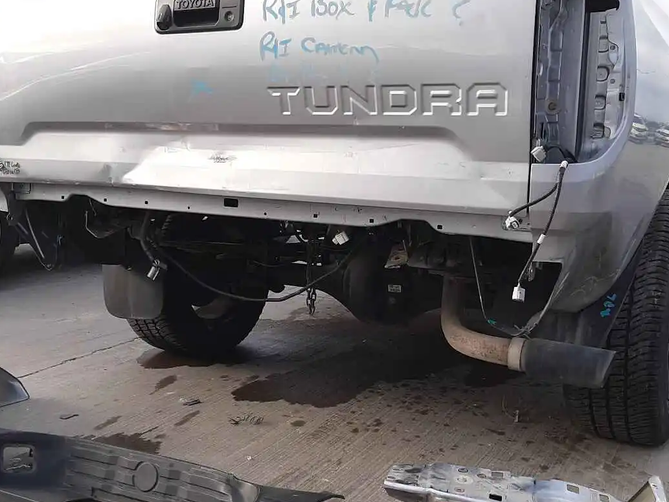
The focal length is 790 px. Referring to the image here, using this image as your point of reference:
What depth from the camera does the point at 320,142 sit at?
8.01 ft

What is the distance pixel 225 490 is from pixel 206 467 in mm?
138

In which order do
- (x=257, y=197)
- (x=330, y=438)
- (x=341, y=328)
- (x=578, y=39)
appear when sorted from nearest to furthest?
(x=578, y=39) → (x=257, y=197) → (x=330, y=438) → (x=341, y=328)

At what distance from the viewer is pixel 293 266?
3339 mm

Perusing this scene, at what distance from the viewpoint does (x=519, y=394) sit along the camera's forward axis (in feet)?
11.8

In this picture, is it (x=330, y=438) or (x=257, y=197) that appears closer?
(x=257, y=197)

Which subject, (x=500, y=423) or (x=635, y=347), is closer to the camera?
(x=635, y=347)

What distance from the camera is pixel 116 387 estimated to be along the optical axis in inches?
141

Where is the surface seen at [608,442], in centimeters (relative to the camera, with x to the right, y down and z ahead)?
(104, 73, 306)

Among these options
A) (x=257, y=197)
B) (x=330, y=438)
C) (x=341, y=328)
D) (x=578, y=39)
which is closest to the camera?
(x=578, y=39)

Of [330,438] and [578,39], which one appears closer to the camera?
[578,39]

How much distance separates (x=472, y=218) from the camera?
226cm

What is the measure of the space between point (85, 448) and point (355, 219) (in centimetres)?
117

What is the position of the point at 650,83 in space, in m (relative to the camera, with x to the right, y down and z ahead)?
(0.94, -0.50, 2.39)

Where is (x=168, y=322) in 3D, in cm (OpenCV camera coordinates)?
(-79, 34, 375)

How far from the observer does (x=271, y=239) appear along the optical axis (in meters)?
3.27

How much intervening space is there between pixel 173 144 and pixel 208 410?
3.93 ft

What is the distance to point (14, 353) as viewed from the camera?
4.01 m

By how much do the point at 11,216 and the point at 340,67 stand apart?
5.30 ft

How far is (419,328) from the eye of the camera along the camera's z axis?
469cm

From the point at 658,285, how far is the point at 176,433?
6.02ft

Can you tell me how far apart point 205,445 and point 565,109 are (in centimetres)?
175

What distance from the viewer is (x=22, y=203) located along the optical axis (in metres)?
3.16
